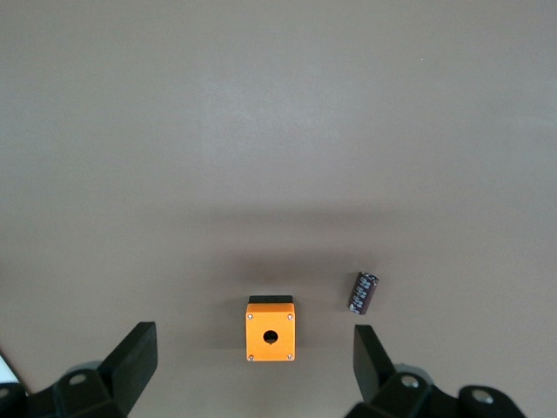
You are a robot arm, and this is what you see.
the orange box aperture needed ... 0.07 m.
